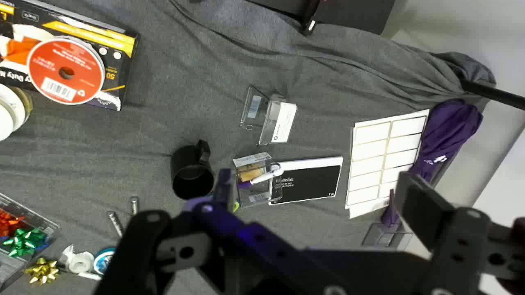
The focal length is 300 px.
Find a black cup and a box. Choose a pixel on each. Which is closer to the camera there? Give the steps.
Black cup: pixel (192, 174), depth ≈ 67.9 cm
Box: pixel (31, 19), depth ≈ 46.5 cm
Comparison: 46.5 < 67.9
Answer: box
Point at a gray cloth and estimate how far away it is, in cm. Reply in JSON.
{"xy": [84, 157], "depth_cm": 62.5}
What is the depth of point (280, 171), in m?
0.664
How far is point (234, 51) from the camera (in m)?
0.594
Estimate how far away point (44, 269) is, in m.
0.702
